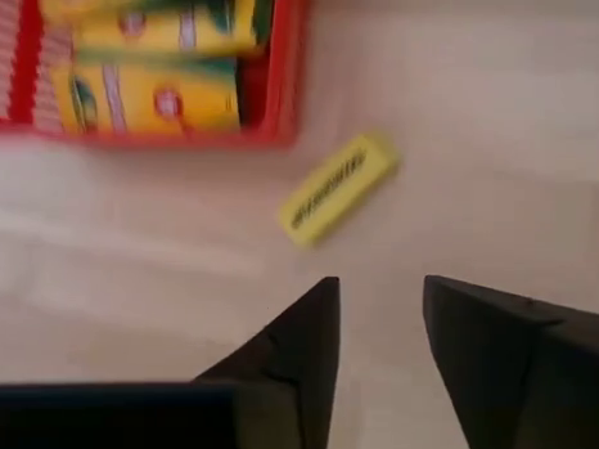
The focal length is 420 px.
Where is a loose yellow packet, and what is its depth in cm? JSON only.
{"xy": [338, 188], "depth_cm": 18.3}
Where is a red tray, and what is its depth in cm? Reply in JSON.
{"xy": [280, 117], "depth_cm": 17.7}
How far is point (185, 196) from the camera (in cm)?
20.5
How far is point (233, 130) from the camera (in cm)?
18.4
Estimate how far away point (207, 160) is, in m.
0.205
